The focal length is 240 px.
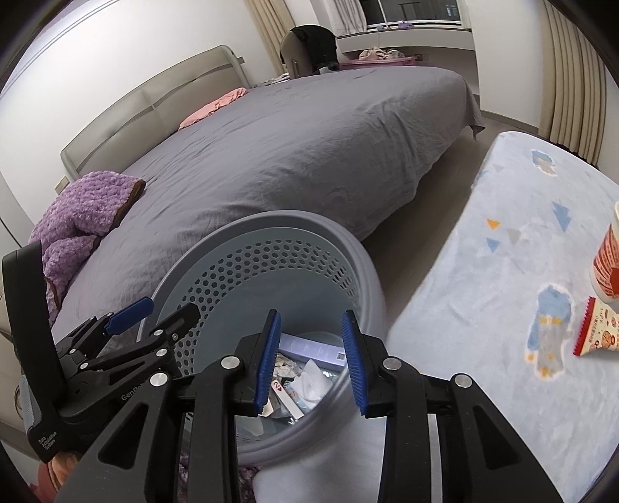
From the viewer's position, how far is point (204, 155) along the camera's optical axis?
52.8cm

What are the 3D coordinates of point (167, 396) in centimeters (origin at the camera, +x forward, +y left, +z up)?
(5.8, 4.7, -4.3)

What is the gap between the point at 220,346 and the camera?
1.086 feet

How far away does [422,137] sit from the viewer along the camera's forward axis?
550 millimetres

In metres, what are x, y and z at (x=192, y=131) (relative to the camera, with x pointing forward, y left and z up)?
(1.097, 0.686, 0.767)

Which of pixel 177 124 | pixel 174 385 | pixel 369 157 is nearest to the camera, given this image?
pixel 174 385

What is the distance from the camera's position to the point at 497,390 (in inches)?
4.22

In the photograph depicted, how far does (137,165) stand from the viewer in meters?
1.243

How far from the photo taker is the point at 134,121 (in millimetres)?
1319

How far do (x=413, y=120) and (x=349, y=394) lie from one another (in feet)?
2.102

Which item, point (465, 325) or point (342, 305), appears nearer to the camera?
point (465, 325)

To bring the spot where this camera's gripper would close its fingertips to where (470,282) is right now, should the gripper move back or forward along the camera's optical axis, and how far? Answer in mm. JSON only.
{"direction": "forward", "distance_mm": 34}

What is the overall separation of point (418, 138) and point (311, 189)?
390mm

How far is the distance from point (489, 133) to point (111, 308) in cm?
200.2

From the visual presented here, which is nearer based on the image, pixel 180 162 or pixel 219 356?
pixel 219 356

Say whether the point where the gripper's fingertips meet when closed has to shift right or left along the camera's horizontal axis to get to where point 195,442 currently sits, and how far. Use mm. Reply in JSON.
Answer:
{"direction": "left", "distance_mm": 31}

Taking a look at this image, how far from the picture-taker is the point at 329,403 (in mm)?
124

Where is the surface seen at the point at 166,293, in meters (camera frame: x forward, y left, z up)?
(0.259, 0.183, -0.036)

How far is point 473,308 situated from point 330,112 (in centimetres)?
48.5

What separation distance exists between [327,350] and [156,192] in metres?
0.538

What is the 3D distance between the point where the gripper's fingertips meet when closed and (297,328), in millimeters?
300

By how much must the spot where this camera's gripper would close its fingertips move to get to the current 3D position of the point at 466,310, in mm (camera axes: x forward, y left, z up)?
(22, -117, 1)

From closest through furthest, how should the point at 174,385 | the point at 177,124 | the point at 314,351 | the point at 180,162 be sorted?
the point at 174,385 → the point at 314,351 → the point at 180,162 → the point at 177,124

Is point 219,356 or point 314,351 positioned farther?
point 314,351

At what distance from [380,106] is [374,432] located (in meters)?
0.587

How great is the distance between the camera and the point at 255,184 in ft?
1.169

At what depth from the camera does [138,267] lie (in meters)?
0.300
